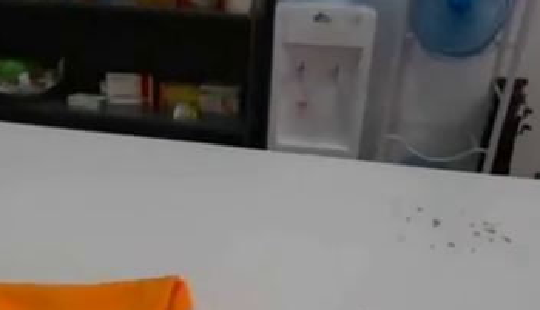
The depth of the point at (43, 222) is 50 cm.
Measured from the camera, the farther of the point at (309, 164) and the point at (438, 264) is the point at (309, 164).
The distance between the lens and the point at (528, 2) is 146 cm.
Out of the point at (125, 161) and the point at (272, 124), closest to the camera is the point at (125, 161).
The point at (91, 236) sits 48 cm from the camera.
